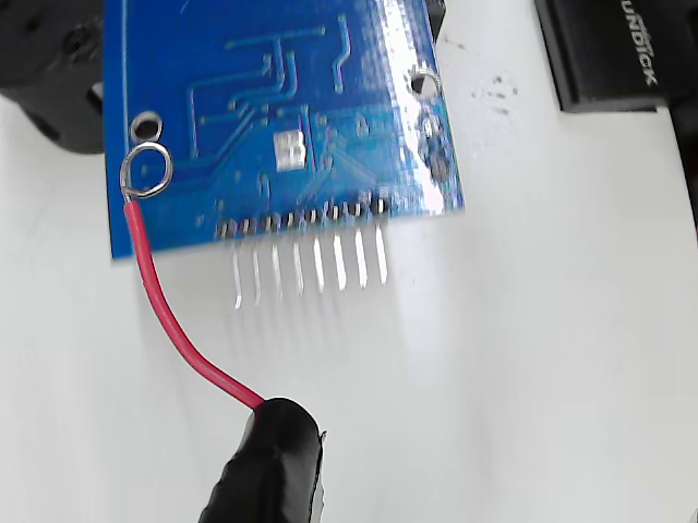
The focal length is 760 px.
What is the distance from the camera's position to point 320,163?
18.5 centimetres

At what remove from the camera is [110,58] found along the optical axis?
18.7cm

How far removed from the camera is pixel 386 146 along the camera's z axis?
18.6 centimetres

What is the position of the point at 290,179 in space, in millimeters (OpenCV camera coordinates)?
(-19, -21, 184)

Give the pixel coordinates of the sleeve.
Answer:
(266, 469)

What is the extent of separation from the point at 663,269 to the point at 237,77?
0.561 ft

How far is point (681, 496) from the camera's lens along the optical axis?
0.250 metres

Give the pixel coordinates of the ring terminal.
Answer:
(146,171)

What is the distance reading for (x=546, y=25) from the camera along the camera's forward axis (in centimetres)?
27.1

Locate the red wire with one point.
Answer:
(173, 321)

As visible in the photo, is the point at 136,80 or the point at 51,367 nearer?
the point at 136,80

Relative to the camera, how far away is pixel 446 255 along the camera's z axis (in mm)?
262

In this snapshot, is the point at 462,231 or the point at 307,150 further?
the point at 462,231

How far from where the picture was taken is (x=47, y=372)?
0.825 feet

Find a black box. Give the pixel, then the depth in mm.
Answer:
(605, 48), 264 mm

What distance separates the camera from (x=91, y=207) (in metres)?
0.262

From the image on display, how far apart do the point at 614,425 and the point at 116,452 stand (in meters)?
0.180

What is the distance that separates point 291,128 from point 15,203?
0.461 feet

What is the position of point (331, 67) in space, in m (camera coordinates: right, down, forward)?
(-0.010, -0.051, 0.188)

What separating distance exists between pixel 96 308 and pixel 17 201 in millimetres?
56
